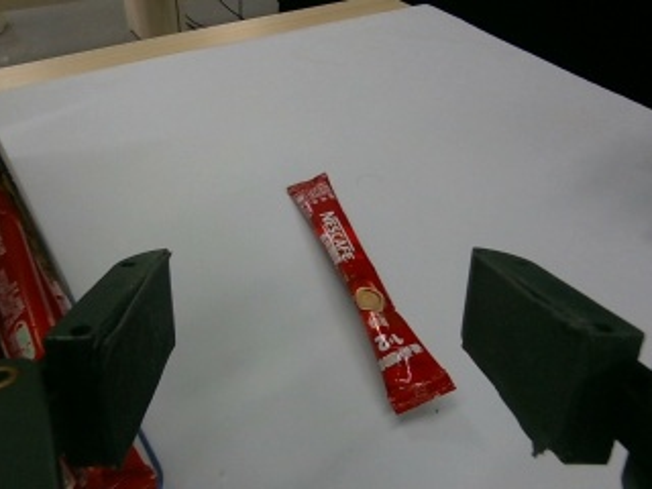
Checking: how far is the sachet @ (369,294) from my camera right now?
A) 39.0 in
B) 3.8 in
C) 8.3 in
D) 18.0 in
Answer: C
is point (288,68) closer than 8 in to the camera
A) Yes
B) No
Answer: B
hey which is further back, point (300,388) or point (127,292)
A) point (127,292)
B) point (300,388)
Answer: B
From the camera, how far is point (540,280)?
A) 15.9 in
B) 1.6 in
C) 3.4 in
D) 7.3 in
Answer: C
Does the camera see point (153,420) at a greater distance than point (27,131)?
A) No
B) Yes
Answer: A
